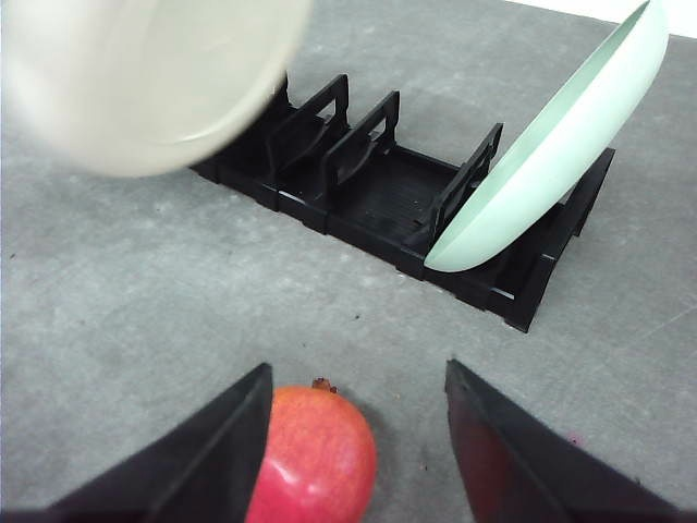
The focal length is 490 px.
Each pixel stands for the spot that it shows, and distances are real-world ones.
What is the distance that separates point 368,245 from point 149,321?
0.567 ft

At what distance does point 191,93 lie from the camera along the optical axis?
0.314m

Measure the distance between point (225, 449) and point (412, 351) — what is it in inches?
10.12

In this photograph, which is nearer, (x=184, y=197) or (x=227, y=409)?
(x=227, y=409)

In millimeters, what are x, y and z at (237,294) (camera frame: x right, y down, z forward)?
(-91, 26, 374)

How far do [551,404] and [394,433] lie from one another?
0.100m

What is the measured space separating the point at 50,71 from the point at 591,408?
364mm

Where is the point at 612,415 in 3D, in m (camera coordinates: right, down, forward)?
(0.155, 0.095, 0.302)

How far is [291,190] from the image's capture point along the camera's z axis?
42.1 cm

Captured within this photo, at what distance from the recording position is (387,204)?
0.419m

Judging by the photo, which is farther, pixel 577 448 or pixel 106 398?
pixel 106 398

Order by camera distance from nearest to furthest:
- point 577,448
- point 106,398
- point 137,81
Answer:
point 577,448, point 137,81, point 106,398

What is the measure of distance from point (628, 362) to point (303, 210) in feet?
0.856

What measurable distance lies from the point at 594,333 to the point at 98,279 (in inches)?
14.61

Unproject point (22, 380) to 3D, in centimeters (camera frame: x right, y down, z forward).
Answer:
(-22.9, 8.2, 33.7)

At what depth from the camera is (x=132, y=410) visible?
1.050 feet

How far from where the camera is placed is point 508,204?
236 mm

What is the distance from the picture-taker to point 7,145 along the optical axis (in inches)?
20.12

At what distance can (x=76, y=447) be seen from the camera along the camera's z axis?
30.6 centimetres

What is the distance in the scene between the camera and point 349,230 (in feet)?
1.282

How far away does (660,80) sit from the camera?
0.526m

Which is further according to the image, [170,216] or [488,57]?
[488,57]

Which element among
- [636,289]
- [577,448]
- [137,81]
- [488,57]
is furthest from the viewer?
[488,57]
